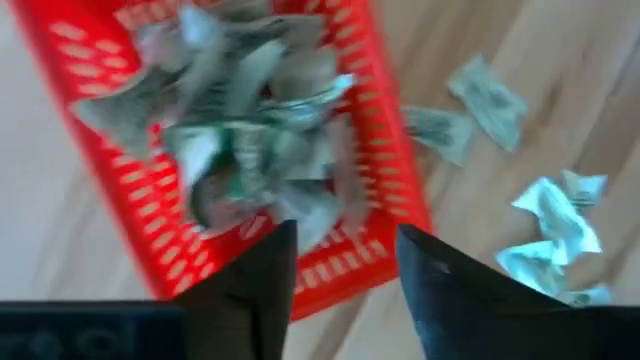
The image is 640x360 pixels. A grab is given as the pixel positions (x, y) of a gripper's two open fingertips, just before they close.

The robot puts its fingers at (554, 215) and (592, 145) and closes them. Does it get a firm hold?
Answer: No

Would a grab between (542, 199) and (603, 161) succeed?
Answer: No

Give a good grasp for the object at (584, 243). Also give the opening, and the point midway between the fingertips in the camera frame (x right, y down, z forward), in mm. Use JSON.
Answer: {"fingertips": [[517, 168], [567, 269]], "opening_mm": 87, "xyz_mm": [148, 26, 215]}

